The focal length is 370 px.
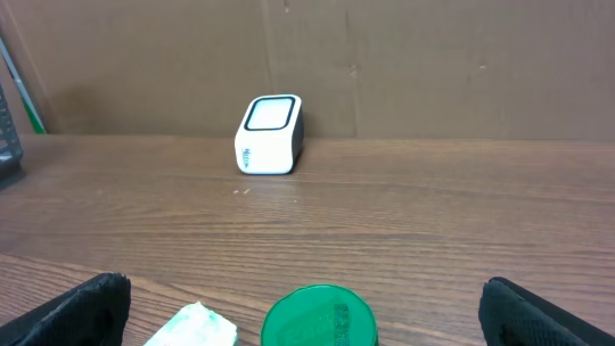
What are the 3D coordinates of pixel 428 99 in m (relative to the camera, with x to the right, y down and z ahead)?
(0.194, -0.118, 0.586)

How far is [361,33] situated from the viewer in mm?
572

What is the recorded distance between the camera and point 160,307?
1.158 feet

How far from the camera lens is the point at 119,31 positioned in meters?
0.725

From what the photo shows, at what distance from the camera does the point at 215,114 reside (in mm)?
740

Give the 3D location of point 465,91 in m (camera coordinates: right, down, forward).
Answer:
(0.242, -0.125, 0.562)

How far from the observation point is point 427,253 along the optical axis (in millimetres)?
374

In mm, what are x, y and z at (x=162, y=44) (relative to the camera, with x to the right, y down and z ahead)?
(-283, -250, 706)

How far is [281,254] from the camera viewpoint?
0.400 metres

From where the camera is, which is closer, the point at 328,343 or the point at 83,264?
the point at 328,343

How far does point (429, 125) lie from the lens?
60.5 cm

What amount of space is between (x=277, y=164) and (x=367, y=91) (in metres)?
0.200

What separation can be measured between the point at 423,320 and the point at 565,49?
43.0 centimetres

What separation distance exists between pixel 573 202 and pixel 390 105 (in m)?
0.293

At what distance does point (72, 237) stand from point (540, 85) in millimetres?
677

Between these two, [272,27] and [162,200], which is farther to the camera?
[272,27]

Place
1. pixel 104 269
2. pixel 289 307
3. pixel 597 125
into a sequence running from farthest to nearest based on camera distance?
pixel 597 125
pixel 104 269
pixel 289 307

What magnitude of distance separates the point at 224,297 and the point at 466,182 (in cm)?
32.7

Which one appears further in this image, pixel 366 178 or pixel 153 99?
pixel 153 99

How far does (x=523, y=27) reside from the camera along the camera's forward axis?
49.8cm

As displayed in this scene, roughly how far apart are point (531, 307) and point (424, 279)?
285 mm

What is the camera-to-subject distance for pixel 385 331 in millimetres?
301

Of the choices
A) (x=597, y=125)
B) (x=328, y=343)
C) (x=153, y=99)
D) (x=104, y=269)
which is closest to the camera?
(x=328, y=343)
